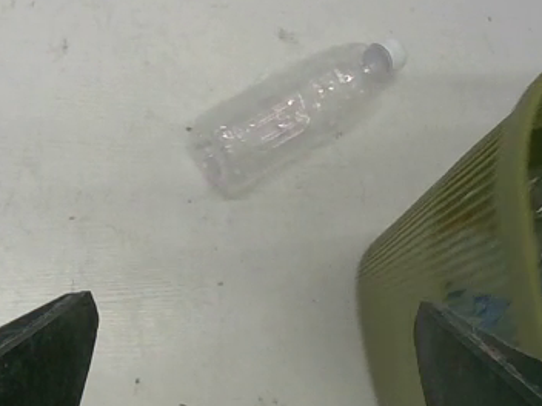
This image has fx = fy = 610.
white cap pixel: (396, 54)
